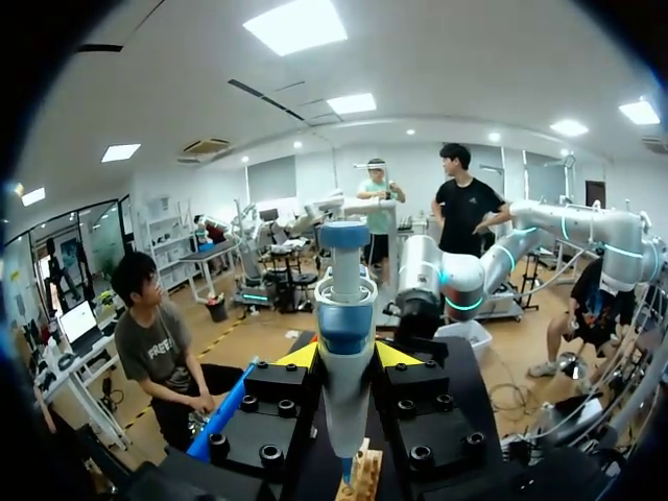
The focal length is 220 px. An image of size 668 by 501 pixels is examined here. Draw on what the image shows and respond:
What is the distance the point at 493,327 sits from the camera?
5.983 feet

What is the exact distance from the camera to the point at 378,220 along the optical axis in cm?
247.7

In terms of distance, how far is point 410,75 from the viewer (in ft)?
5.534

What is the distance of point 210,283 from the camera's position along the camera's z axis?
8.932ft

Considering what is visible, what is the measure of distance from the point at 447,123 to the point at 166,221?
5.684m

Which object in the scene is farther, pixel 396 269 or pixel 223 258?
pixel 223 258

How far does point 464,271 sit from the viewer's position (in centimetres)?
43.7

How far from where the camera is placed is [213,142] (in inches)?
115.17

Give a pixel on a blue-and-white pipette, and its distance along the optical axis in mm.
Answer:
[344,314], 84 mm

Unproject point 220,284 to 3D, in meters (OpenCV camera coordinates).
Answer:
(-2.276, 0.436, 3.623)

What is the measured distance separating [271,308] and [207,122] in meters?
2.718

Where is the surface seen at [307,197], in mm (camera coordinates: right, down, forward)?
(-957, -1638, 5551)

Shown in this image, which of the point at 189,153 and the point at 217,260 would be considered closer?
the point at 189,153

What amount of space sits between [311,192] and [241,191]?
2.249m

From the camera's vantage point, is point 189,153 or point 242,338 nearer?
point 242,338

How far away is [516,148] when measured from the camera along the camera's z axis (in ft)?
12.573

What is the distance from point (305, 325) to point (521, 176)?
605.8 centimetres

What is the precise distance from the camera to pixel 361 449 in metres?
0.325
